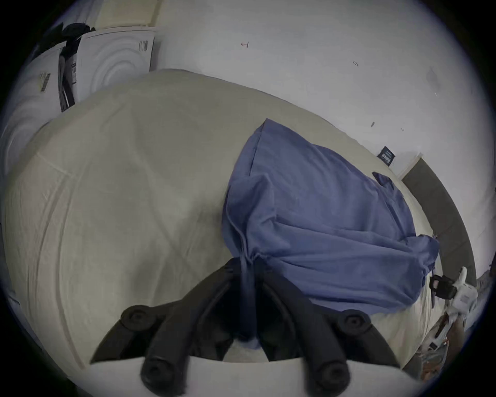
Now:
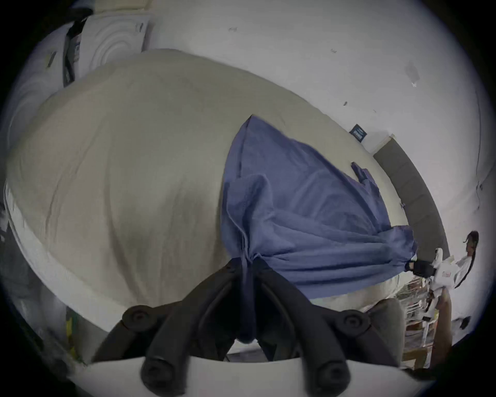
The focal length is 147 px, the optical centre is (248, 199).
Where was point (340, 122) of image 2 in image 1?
[368, 146]
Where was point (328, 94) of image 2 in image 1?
[354, 115]
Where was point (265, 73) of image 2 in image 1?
[284, 94]
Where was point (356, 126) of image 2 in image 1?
[384, 148]
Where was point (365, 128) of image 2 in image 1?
[393, 150]
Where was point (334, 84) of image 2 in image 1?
[360, 102]
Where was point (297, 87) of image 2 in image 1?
[320, 109]
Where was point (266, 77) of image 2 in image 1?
[285, 99]
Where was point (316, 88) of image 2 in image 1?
[340, 109]
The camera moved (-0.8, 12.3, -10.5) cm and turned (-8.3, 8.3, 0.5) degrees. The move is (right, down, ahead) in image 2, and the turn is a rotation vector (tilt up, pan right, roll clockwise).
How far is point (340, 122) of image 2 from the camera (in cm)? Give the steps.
Match in image 1: (368, 146)
Lens distortion: too large to triangulate
Estimated depth: about 97.1 cm
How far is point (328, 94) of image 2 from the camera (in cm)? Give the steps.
Match in image 1: (354, 115)
Lens distortion: too large to triangulate
Estimated depth: about 81.1 cm
